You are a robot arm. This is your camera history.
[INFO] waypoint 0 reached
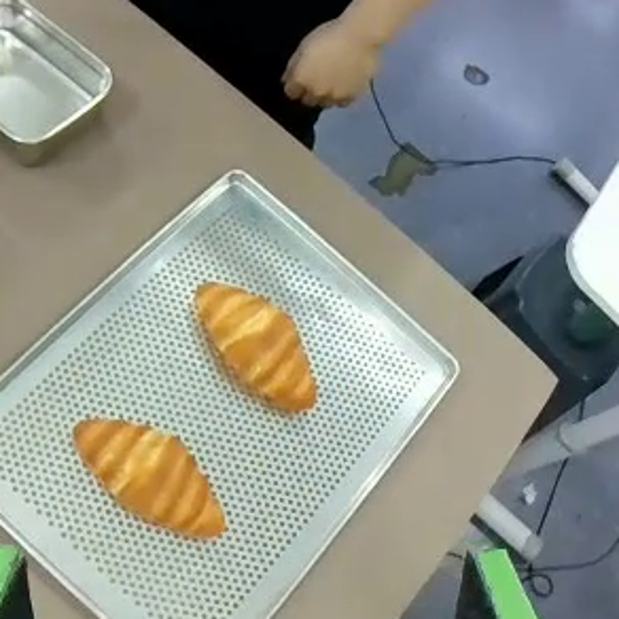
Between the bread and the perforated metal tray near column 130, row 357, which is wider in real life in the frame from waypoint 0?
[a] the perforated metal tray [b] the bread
a
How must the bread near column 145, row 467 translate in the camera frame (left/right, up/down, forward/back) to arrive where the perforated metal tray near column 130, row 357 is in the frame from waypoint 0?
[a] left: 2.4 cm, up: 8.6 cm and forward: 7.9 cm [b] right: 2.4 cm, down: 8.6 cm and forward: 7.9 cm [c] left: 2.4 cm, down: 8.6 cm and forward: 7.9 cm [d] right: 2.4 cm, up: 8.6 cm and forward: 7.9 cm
a
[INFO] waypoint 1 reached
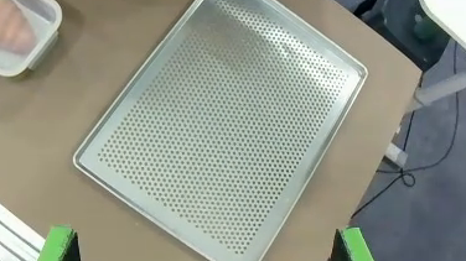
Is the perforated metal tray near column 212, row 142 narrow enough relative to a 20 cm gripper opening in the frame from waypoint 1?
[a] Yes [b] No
b
